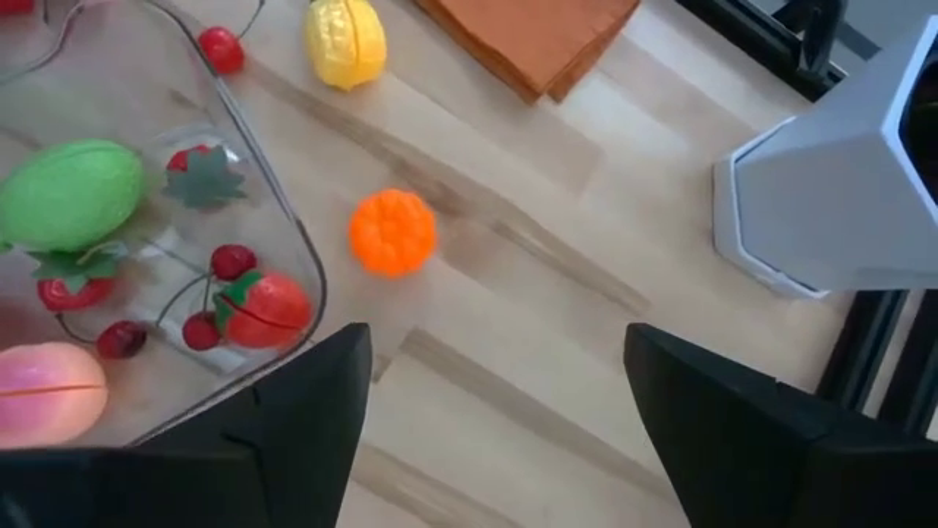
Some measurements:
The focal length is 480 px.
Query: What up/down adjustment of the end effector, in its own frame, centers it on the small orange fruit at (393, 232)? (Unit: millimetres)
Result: 24 millimetres down
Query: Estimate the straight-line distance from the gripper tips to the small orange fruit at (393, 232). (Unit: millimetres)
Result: ~178 millimetres
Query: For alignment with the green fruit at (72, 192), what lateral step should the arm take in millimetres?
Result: 211 millimetres to the left
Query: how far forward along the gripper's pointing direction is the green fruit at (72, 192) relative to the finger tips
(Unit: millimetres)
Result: ~139 millimetres
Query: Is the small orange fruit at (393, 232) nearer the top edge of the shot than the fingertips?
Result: yes
